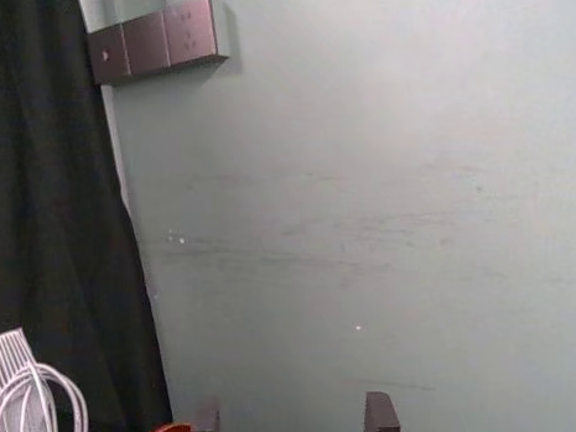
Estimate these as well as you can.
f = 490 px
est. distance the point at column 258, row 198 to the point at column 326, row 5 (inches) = 11.8
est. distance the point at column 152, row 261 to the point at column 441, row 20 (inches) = 24.7
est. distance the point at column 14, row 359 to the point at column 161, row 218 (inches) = 25.1
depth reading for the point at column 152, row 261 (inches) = 36.0
